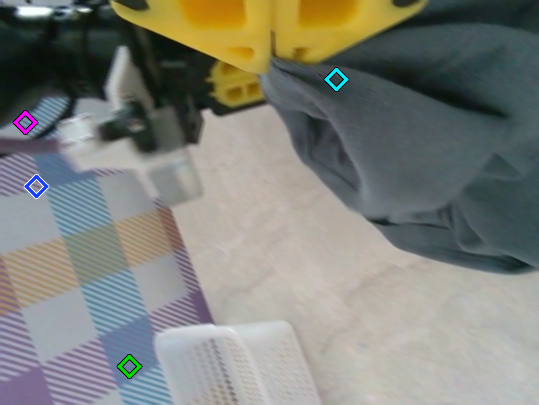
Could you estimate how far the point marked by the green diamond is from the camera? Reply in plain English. About 65.5 cm.
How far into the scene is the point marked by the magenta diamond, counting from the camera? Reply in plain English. That's 66.4 cm.
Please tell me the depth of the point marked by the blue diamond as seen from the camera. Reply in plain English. It's about 64.8 cm away.
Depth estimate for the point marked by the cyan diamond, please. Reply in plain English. Depth: 9.6 cm.
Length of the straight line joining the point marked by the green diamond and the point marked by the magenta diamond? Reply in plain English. Around 44.7 cm, point to point.
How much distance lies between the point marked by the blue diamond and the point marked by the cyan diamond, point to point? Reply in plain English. approx 68.3 cm
